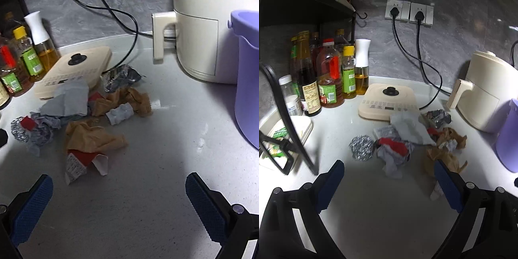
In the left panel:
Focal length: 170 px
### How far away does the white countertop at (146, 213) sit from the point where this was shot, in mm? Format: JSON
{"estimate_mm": 175}

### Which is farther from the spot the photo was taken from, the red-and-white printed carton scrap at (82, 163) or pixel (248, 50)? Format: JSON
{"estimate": "red-and-white printed carton scrap at (82, 163)"}

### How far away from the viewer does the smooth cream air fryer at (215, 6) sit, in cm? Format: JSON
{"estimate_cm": 19.0}

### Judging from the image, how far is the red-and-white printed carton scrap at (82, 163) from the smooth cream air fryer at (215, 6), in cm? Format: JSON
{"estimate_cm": 31.0}

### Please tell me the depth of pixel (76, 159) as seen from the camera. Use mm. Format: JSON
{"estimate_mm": 209}

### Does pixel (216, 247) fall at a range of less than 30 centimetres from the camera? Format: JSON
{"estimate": true}

